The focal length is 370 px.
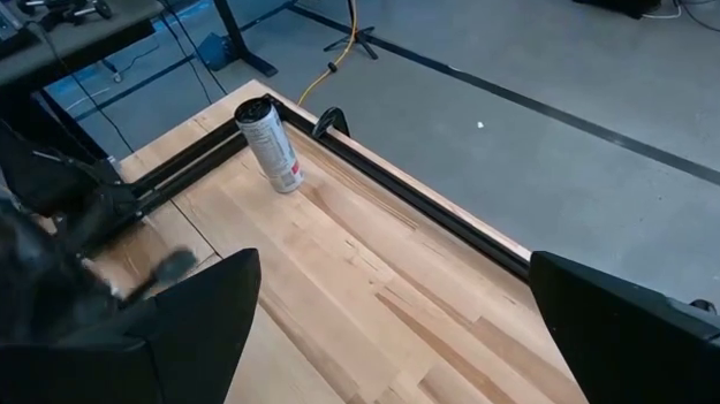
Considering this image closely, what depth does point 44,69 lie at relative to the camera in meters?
0.807

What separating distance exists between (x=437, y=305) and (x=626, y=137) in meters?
1.731

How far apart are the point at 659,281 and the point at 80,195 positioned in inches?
65.18

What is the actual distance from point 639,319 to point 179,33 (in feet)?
12.157

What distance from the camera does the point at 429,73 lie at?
2260 millimetres

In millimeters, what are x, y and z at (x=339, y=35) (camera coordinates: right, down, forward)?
(-151, -1222, 2720)

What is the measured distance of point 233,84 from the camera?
2531 mm

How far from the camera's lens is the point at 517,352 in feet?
1.383

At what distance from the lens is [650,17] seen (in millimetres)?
2236

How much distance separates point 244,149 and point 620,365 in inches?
28.47

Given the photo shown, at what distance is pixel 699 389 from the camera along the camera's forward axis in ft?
0.189

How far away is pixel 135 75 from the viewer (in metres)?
2.822

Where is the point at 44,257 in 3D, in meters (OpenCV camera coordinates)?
(-0.231, 0.041, 0.275)

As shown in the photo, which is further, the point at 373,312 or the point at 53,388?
the point at 373,312

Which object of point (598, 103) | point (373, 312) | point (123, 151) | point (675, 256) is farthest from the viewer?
point (123, 151)

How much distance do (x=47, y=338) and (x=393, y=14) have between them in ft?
9.846

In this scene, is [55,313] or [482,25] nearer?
[55,313]

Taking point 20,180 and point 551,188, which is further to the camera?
point 551,188

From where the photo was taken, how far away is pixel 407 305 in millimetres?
478

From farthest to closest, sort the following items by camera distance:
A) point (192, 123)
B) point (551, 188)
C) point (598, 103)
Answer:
point (598, 103) → point (551, 188) → point (192, 123)

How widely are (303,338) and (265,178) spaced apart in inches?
11.91

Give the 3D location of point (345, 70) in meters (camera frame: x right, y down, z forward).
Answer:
(-0.096, -0.854, 2.422)

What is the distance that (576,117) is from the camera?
182.2 cm
